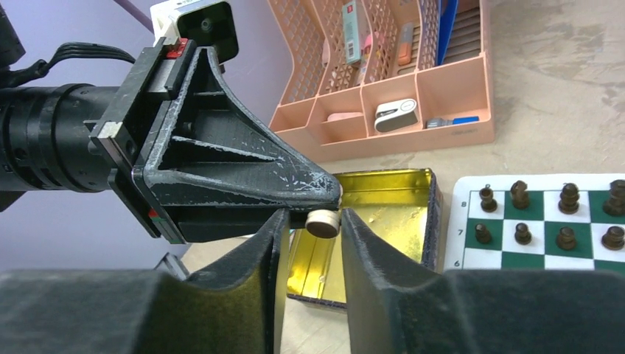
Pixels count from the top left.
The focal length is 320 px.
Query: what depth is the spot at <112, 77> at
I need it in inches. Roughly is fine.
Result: The depth is 19in.
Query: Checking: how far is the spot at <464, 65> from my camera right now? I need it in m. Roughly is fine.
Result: The camera is 0.39m from the spot at <464, 65>.
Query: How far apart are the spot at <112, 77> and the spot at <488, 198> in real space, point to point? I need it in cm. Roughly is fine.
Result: Estimated: 54cm.
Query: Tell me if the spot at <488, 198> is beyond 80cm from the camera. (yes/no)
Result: No
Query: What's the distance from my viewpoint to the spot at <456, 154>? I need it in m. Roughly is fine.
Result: Its depth is about 0.43m.
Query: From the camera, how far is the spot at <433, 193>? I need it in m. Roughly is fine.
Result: It's about 0.36m away.
